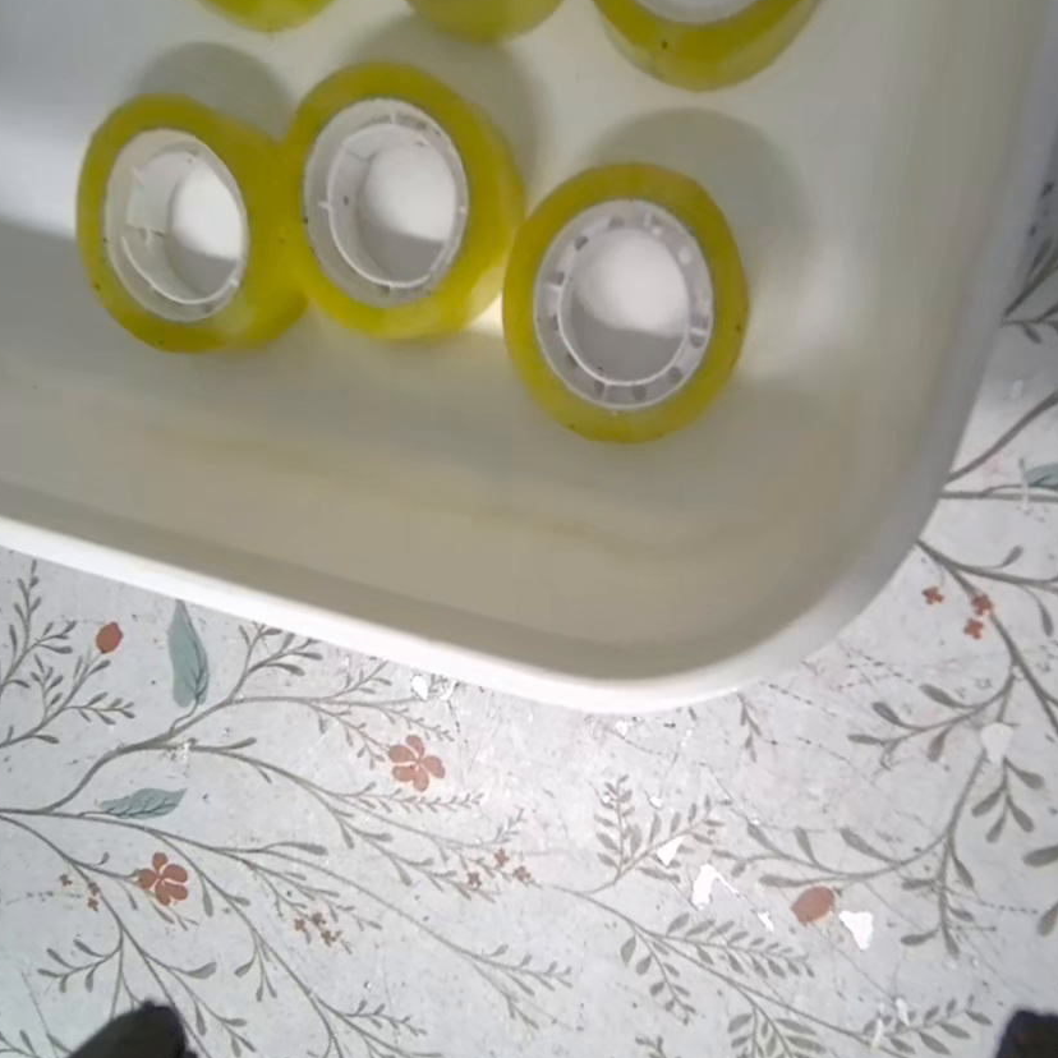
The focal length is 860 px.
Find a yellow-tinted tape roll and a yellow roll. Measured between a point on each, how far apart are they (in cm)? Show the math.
Yellow-tinted tape roll: at (622, 383), depth ~ 17.4 cm
Yellow roll: at (170, 155), depth ~ 18.6 cm
Offset in the image plane ~ 10.9 cm
Depth offset = 18.6 - 17.4 = 1.2 cm
Total distance = sqrt(offset in the image plane**2 + depth offset**2) = sqrt(10.9**2 + 1.2**2) = 11.0 cm
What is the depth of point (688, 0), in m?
0.156
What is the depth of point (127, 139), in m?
0.179
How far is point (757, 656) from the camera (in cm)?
12.7
